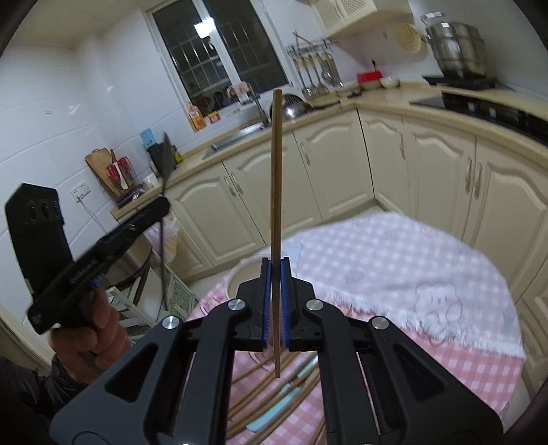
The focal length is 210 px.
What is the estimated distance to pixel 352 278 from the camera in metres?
0.310

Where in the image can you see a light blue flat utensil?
(277, 409)

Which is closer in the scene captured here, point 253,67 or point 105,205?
point 105,205

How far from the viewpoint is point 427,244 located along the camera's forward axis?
29.0 centimetres

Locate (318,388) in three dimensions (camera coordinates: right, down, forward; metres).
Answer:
(0.052, 0.222, 0.191)

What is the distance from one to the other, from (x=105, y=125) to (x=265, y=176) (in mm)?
1357

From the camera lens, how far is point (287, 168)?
1224 millimetres

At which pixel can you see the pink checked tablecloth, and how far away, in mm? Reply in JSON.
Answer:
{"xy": [394, 260], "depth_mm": 303}

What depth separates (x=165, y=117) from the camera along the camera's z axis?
1411mm

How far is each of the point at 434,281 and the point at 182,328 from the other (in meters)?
0.325

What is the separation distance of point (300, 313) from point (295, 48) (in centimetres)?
184.4

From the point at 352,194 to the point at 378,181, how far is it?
0.206m

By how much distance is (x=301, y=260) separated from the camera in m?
0.390

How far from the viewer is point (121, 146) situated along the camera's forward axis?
4.129ft

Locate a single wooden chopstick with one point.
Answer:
[276, 164]

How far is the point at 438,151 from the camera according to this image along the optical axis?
0.630 m

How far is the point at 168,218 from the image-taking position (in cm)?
118.5

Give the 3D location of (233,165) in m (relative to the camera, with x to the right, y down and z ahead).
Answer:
(-0.239, -0.255, 1.161)

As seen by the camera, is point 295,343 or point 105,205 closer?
point 295,343

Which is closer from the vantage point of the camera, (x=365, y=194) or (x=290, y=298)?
(x=290, y=298)
